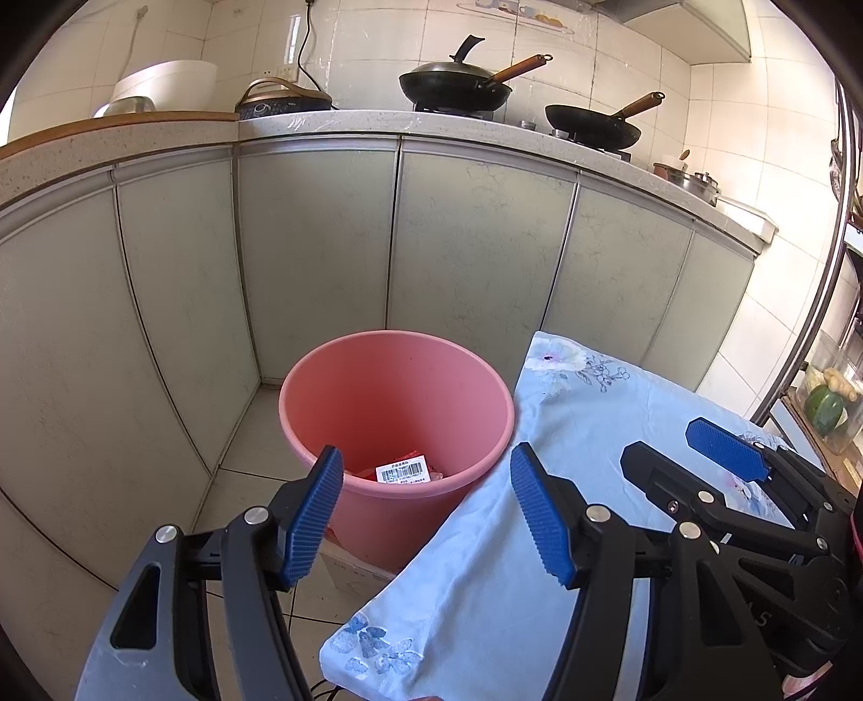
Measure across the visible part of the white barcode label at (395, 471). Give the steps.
Real size: about 4.0 cm
Edges: (376, 473), (427, 468)
Size in the image = sqrt((427 - 376)^2 + (473 - 468)^2) = 51 px
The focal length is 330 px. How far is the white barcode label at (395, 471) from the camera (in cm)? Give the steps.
Distance from the camera = focal length * real size / size in the image = 330 * 4.0 / 51 = 25.9 cm
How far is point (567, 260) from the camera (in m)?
0.727
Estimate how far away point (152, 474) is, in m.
0.408
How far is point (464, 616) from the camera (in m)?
0.160
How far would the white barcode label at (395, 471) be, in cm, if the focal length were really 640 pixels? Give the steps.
Distance from the camera = focal length * real size / size in the image = 640 * 4.0 / 51 = 50.2 cm
